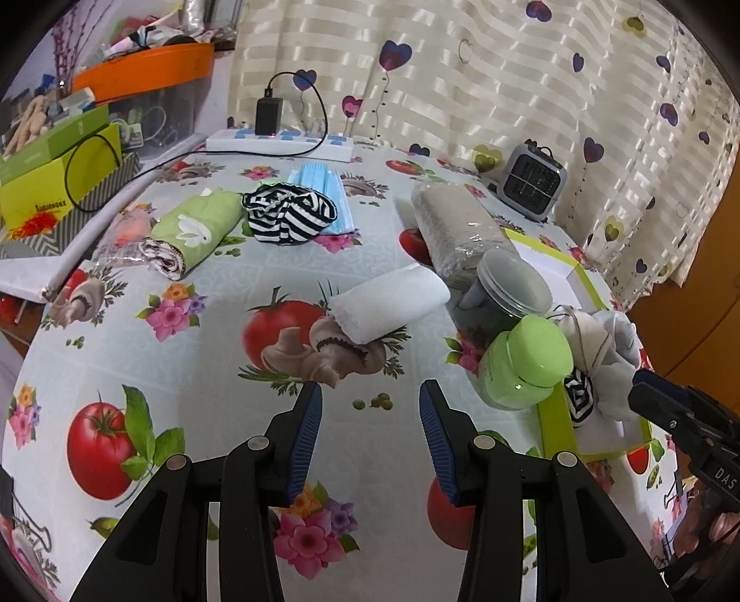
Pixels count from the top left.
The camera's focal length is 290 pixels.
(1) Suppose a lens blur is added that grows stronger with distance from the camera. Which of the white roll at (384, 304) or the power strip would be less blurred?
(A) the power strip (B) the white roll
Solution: (B)
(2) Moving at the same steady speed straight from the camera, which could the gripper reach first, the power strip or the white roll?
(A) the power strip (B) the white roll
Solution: (B)
